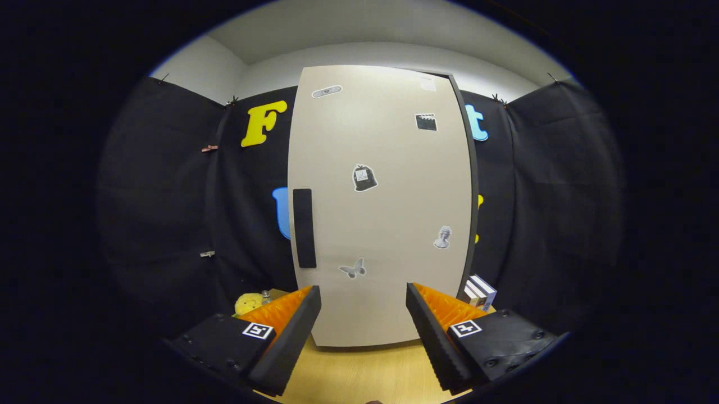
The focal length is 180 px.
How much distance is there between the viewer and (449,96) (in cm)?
32.0

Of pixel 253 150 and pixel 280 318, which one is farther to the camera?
pixel 253 150

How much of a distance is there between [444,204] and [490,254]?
31.69 inches

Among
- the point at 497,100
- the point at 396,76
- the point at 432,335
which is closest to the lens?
the point at 432,335

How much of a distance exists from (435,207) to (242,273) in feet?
3.741

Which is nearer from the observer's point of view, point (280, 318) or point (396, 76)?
point (280, 318)

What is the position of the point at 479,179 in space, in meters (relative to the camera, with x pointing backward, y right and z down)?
(-0.814, 0.600, -0.176)

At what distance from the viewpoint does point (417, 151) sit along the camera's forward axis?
1.081 feet

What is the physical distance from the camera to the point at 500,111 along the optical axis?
73.5 centimetres

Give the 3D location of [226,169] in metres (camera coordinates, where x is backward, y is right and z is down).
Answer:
(-0.855, -0.823, -0.276)

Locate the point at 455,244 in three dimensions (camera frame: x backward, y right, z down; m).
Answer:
(-0.345, 0.190, 0.085)

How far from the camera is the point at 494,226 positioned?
819 millimetres

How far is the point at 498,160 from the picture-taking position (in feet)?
2.566

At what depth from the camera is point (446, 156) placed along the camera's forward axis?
13.00 inches

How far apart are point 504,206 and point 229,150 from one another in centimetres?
164.4

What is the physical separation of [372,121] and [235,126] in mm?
1066

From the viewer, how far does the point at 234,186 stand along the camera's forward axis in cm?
86.3

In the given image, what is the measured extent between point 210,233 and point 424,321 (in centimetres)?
123.1

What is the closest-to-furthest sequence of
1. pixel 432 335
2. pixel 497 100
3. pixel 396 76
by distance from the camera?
1. pixel 432 335
2. pixel 396 76
3. pixel 497 100

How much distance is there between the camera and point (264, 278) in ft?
2.959

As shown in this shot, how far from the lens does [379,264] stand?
34.6cm

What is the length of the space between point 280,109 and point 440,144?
0.960 m

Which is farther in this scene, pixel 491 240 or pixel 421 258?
pixel 491 240
